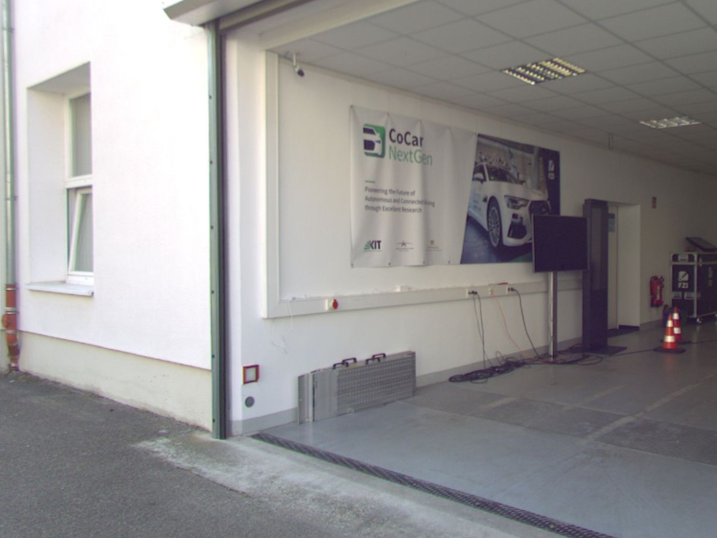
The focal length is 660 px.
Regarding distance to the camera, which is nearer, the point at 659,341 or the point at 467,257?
the point at 467,257

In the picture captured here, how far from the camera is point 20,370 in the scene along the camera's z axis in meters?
8.54

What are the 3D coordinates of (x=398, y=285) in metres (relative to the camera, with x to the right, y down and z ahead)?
(0.42, 0.16, 6.63)

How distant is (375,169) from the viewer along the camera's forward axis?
6.35m

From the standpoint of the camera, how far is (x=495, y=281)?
7819 mm

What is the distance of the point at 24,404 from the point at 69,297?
51.5 inches

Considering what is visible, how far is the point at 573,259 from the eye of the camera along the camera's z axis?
27.7 ft

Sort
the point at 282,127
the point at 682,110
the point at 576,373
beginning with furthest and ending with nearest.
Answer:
the point at 576,373 > the point at 682,110 > the point at 282,127

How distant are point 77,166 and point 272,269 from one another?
4.39m

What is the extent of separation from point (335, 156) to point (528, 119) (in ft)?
9.94

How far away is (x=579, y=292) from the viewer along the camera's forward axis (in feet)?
30.0

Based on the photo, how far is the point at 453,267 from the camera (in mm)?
7261

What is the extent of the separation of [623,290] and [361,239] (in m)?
6.65

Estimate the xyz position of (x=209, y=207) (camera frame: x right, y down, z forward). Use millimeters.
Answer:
(-1152, -469, 5351)

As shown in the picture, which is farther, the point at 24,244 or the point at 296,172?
the point at 24,244

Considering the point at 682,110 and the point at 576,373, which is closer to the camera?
the point at 682,110

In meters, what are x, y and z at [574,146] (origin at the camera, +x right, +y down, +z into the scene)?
(3.09, -1.70, 9.15)

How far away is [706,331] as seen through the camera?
37.4 ft

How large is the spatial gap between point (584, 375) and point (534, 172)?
102 inches

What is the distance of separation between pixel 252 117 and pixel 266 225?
854 mm

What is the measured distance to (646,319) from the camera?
10965mm

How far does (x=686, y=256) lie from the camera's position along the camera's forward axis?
12345mm

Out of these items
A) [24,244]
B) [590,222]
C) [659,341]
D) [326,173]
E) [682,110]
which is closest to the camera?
[326,173]
